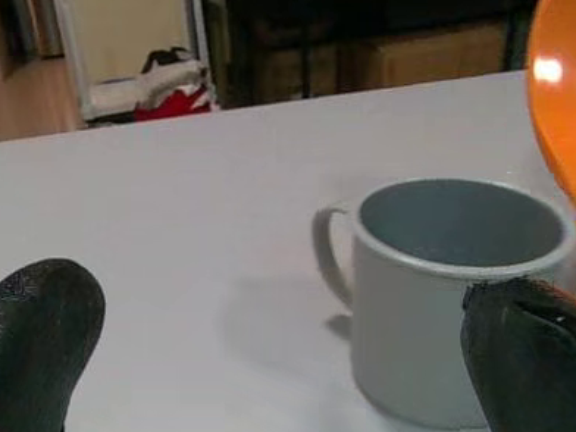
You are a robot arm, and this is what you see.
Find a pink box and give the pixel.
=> Not in frame
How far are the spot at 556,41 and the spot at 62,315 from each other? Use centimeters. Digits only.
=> 33.2
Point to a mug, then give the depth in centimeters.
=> 445,288, 20.9 centimeters
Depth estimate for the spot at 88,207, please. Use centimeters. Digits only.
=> 43.1
